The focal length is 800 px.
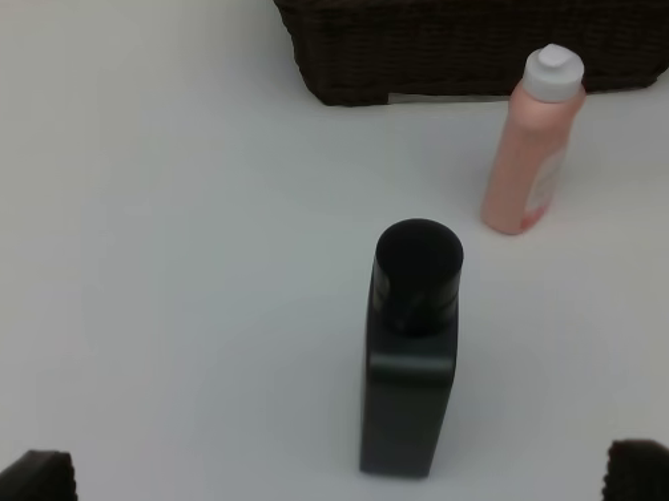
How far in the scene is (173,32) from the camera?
0.590m

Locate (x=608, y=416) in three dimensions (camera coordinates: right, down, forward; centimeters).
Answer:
(13.4, 8.2, 40.0)

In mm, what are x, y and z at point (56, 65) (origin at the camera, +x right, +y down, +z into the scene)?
(-192, -128, 562)

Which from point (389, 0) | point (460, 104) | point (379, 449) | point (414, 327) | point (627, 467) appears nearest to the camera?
point (627, 467)

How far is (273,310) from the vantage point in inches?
17.16

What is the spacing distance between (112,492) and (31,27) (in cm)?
36.8

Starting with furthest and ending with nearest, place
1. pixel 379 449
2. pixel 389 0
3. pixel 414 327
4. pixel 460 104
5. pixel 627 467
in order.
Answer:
pixel 460 104 → pixel 389 0 → pixel 379 449 → pixel 414 327 → pixel 627 467

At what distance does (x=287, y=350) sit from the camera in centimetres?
42.0

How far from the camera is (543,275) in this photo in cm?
45.5

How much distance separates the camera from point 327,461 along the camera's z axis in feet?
1.251

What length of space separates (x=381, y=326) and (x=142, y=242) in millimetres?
211

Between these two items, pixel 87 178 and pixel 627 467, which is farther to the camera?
pixel 87 178

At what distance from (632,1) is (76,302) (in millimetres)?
354

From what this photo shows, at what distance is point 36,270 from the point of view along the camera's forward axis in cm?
44.8

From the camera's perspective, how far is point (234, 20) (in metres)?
0.601

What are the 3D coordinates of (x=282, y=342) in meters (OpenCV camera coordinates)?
(-0.027, 0.048, 0.423)

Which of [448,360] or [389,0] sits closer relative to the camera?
[448,360]

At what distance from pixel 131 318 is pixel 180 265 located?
1.70 inches

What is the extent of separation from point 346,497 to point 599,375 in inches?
5.73

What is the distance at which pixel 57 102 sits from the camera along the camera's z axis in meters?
0.537

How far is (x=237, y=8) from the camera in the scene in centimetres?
61.0

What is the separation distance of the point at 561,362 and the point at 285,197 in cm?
18.7

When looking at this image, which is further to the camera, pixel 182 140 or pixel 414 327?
pixel 182 140
